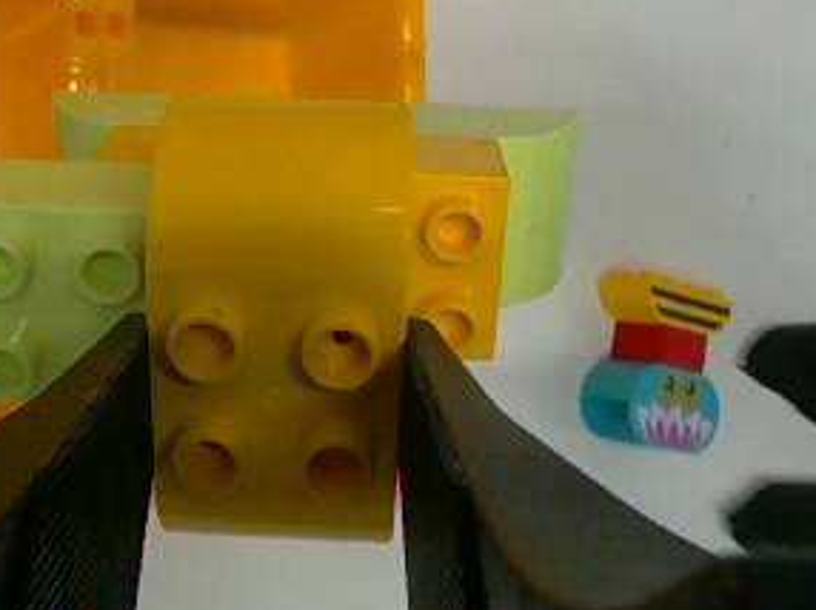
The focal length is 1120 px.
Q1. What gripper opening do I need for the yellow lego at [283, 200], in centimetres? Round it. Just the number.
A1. 3

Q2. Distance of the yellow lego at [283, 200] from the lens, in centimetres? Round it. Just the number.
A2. 13

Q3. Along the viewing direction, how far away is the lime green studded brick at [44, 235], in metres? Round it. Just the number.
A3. 0.15

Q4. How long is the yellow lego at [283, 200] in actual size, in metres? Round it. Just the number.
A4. 0.06

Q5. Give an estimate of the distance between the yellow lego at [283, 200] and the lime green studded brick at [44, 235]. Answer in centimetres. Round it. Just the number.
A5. 3

